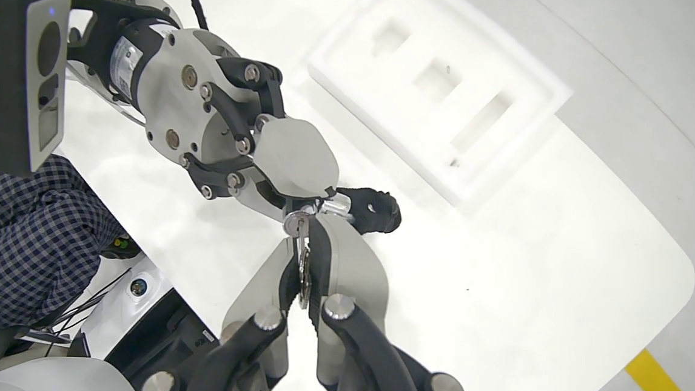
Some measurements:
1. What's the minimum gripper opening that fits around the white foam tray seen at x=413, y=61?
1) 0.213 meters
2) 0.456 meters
1)
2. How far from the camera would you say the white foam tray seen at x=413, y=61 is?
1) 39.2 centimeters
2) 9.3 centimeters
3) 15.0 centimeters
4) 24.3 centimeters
1)
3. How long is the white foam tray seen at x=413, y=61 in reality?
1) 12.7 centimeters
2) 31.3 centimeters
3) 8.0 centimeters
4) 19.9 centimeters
2)
